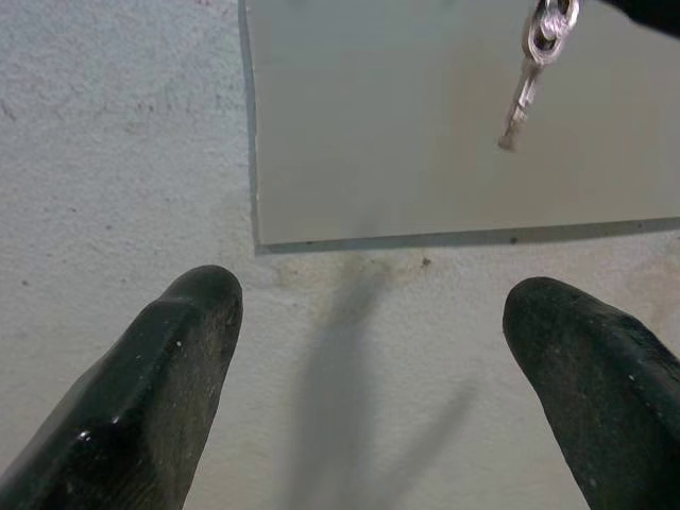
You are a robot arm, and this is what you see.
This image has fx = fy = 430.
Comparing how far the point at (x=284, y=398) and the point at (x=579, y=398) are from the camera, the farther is the point at (x=284, y=398).
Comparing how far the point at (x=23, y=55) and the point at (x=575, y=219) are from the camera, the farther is the point at (x=575, y=219).
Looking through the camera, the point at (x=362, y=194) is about 8.5 in away.
